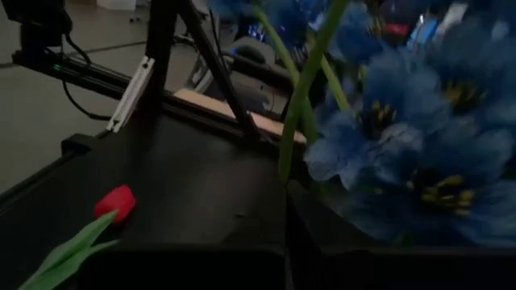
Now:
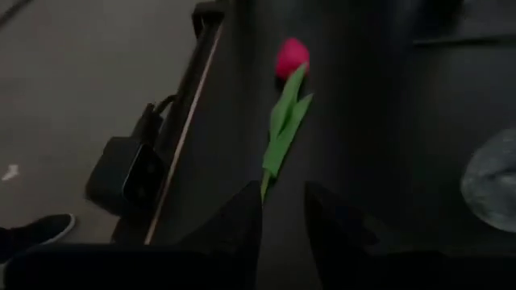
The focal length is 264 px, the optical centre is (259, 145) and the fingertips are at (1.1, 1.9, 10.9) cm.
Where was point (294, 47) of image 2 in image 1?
[118, 193]
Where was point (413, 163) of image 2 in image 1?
out of view
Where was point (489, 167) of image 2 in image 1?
out of view
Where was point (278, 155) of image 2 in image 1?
out of view
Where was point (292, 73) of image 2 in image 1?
[101, 216]
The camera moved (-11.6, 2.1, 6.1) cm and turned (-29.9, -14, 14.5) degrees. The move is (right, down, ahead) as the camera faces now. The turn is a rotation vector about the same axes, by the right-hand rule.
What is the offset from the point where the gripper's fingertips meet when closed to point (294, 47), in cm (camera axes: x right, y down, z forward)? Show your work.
Match in image 1: (118, 193)
Lens distortion: small
With the camera's turn undone = (118, 193) rotated by (29.9, 14, -14.5) degrees = (190, 78)
Disparity in x = 190 − 294 = -104 px
Pixels from centre = 190 − 259 = -69 px
Depth = (focal length × move right − pixels from centre × move ahead) ÷ disparity = (264 × (-11.6) − (-69) × 6.1) ÷ (-104) = (-3062.4 − (-420.9)) ÷ (-104) = -2641.5 ÷ (-104) = 25.4 cm
Right of the camera = (x − centre x) × depth ÷ focal length = (294 − 259) × 25.4 ÷ 264 = 3.4 cm
Down from the camera = (y − centre y) × depth ÷ focal length = (47 − 145) × 25.4 ÷ 264 = -9.4 cm
From the fingertips = (right, down, depth) − fingertips = (3.4, -9.4, 25.4) − (1.1, 1.9, 10.9) = (2.3, -11.3, 14.5) cm
If I closed now, would that point be between the fingertips? no
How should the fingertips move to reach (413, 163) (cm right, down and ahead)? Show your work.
Match in image 1: out of view, so can't triangulate
Depth ≈ 21.2 cm
Right of the camera = (x − centre x) × depth ÷ focal length = (413 − 259) × 21.2 ÷ 264 = 12.4 cm
Down from the camera = (y − centre y) × depth ÷ focal length = (163 − 145) × 21.2 ÷ 264 = 1.4 cm
From the fingertips = (right, down, depth) − fingertips = (12.4, 1.4, 21.2) − (1.1, 1.9, 10.9) = (11.3, -0.5, 10.3) cm
If I closed now, would that point be between the fingertips? no
